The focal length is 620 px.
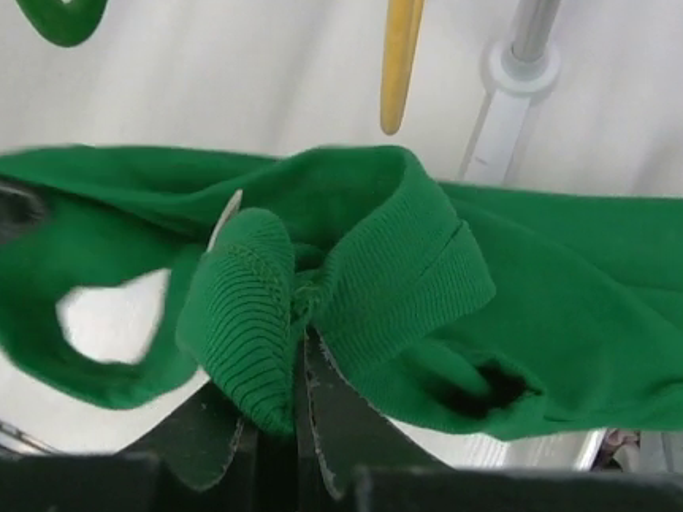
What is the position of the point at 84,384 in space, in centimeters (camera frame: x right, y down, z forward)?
(-9.9, 4.9, 23.2)

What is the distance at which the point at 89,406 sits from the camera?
51.0cm

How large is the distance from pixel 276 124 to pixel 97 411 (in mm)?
287

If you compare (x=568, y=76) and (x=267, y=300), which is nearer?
(x=267, y=300)

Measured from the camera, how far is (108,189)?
0.218 metres

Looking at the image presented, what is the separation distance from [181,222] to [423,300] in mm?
97

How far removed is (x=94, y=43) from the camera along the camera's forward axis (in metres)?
0.561

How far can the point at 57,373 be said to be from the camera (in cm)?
23.0

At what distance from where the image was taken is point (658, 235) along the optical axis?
0.341 meters

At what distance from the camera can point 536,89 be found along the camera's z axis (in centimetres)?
49.9

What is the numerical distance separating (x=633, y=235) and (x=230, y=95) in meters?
0.351

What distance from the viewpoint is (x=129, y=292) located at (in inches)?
20.47

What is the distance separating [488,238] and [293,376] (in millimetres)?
225

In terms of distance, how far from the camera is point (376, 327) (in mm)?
168

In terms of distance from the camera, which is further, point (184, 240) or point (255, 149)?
point (255, 149)

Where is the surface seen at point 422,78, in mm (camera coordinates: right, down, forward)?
(68, -151, 533)

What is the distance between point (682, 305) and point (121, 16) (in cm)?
51.2

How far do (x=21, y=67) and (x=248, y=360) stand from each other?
1.894 feet

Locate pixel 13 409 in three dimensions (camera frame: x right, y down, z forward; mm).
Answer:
(-280, 132, 511)

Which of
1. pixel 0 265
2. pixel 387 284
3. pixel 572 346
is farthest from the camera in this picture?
pixel 572 346

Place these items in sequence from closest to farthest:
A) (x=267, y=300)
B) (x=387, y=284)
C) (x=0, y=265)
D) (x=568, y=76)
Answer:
(x=267, y=300), (x=387, y=284), (x=0, y=265), (x=568, y=76)

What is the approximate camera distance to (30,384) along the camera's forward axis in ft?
1.683
